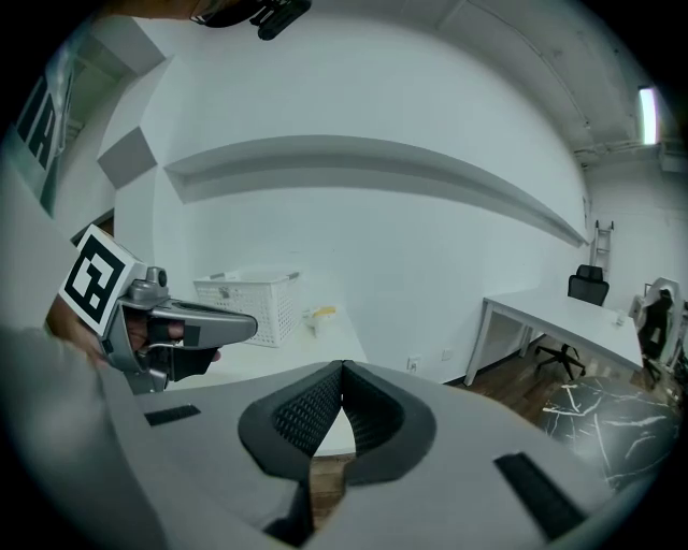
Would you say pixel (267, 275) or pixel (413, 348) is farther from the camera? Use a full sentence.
Of pixel (267, 275) and pixel (413, 348), the one farther from the camera is pixel (413, 348).
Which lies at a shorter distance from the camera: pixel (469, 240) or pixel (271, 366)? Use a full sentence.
In the depth comparison of pixel (469, 240) and pixel (271, 366), the closer one is pixel (271, 366).
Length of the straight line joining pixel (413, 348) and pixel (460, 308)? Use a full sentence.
A string stretched from pixel (413, 348) to pixel (460, 308) would measure 38.5 cm.
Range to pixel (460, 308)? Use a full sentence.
Seen from the camera, pixel (460, 308) lies at a depth of 86.8 cm.
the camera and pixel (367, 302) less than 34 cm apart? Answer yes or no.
No.
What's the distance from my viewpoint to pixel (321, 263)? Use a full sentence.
Pixel (321, 263) sits 71.4 cm from the camera.
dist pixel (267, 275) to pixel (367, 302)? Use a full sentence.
In the real scene, pixel (267, 275) and pixel (367, 302) are separated by 47.9 cm, point to point.
